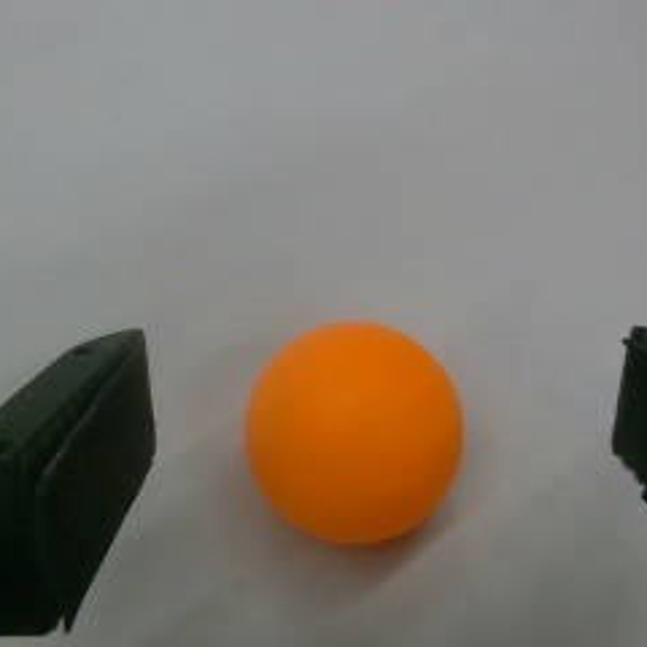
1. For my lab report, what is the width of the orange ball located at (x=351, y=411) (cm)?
It measures about 3.7 centimeters.
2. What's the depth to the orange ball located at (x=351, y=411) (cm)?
Depth: 9.5 centimeters.
